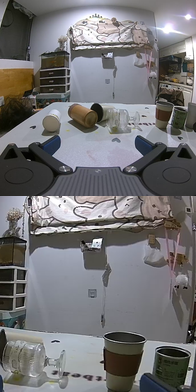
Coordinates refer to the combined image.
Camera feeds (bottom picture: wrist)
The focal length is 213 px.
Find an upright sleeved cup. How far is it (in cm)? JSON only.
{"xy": [122, 361], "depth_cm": 36.8}
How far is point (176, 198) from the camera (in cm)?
109.4
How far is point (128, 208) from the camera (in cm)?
116.7
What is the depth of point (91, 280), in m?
1.349
